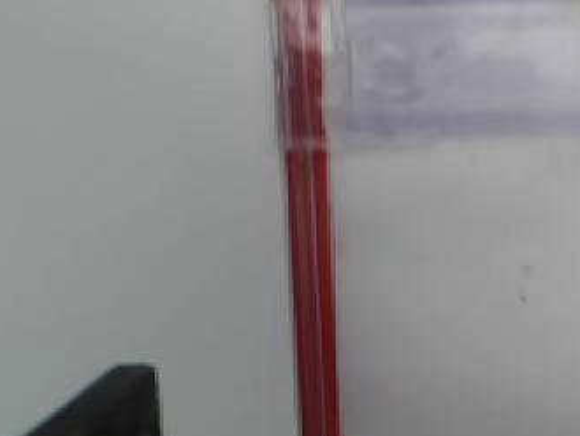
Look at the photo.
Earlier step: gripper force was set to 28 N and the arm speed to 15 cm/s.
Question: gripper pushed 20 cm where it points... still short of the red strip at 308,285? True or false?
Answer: False

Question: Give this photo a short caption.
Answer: A blurry close-up shows a long red strip running down a pale surface beside a clear, lavender-tinted piece.

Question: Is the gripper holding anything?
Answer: No held object is visible; only a dark tip, likely a gripper finger, shows at the bottom left, and it isn't touching the red strip.

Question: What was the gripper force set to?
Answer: The gripper force was set to 28 N.

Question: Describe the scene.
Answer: A thin red strip runs from top to bottom near the middle of a pale grey and white background. A clear, lavender-tinted piece overlaps it at the top and extends to the right. A dark shape, likely a gripper finger, pokes in at the bottom left.

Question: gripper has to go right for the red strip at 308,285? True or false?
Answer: False

